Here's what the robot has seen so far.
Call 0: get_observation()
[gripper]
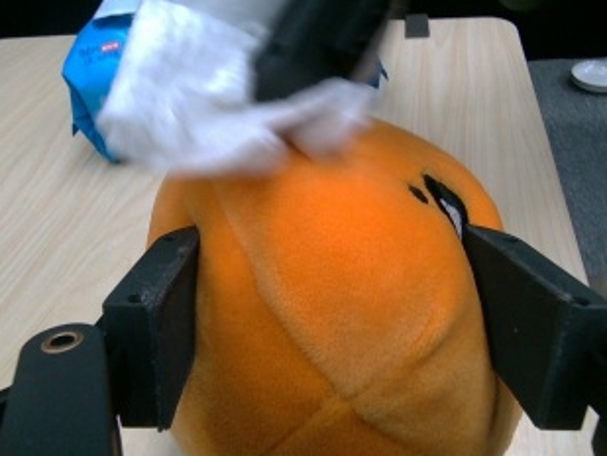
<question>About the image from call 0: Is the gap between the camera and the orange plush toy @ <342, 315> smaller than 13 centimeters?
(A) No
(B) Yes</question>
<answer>(B) Yes</answer>
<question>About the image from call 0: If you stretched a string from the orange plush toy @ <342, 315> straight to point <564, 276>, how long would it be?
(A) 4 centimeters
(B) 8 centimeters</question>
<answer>(A) 4 centimeters</answer>
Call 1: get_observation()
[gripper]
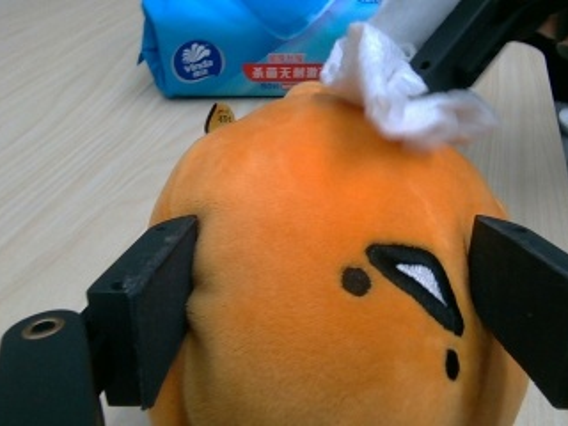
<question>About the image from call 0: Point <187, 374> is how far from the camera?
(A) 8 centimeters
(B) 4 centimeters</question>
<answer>(A) 8 centimeters</answer>
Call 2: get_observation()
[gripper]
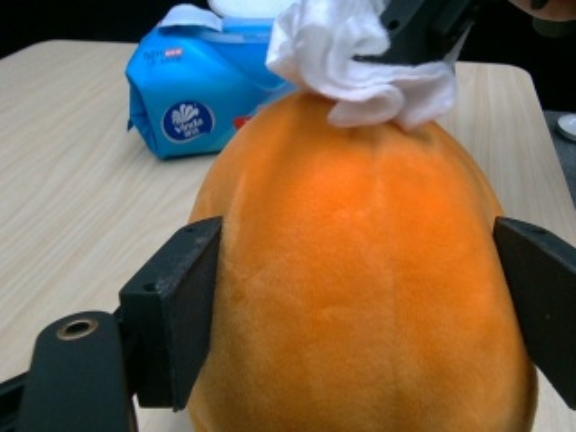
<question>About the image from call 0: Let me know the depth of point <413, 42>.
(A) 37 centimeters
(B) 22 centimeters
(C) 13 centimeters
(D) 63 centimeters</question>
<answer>(A) 37 centimeters</answer>
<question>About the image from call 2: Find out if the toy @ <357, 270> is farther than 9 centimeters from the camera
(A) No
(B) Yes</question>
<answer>(A) No</answer>
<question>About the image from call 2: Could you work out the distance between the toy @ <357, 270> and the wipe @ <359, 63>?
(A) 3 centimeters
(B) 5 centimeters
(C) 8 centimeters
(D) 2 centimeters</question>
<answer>(B) 5 centimeters</answer>
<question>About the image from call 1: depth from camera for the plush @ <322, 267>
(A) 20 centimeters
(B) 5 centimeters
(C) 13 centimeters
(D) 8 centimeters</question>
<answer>(D) 8 centimeters</answer>
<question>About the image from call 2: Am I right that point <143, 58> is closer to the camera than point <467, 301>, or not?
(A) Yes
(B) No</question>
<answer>(B) No</answer>
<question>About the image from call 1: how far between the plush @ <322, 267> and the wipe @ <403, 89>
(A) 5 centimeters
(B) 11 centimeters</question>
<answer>(A) 5 centimeters</answer>
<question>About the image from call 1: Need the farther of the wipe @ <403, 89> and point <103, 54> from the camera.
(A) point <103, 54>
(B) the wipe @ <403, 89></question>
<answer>(A) point <103, 54></answer>
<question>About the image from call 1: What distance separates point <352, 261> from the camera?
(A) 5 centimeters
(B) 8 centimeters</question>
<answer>(B) 8 centimeters</answer>
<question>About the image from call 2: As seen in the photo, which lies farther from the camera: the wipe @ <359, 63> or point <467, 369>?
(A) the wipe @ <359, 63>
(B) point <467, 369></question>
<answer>(A) the wipe @ <359, 63></answer>
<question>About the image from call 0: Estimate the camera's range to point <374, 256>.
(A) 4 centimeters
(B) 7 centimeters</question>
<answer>(B) 7 centimeters</answer>
